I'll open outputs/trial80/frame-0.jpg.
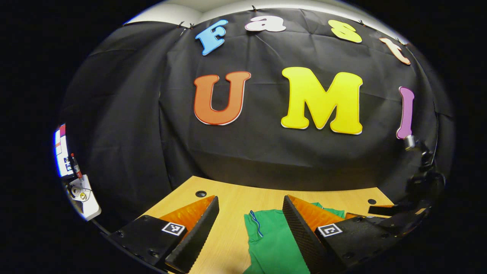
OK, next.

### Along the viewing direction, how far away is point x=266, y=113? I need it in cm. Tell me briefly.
Roughly 43.7 cm from the viewpoint.

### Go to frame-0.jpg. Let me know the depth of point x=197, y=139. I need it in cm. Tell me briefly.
Depth: 52.3 cm.

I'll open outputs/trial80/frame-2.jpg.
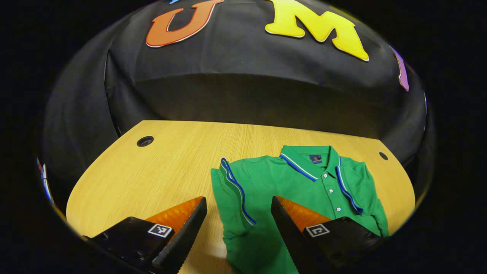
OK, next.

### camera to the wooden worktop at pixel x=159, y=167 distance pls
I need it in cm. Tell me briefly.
I'd estimate 18.8 cm.

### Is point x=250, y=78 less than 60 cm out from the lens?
yes

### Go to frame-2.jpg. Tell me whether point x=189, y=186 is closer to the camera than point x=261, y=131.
yes

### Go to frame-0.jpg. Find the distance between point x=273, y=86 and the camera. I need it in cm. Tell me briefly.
That's 40.7 cm.

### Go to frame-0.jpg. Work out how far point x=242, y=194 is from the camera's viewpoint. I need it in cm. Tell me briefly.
45.5 cm, roughly.

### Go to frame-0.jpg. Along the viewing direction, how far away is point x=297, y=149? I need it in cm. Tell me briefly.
Roughly 43.7 cm.

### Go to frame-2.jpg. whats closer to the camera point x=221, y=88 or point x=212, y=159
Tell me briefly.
Point x=212, y=159, by the look of it.

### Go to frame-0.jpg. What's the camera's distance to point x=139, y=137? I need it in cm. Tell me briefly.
Looks like 47.1 cm.

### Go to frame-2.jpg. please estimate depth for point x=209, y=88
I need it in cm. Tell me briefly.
That's 27.3 cm.

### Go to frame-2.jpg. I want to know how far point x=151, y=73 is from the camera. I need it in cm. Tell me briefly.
About 23.6 cm.

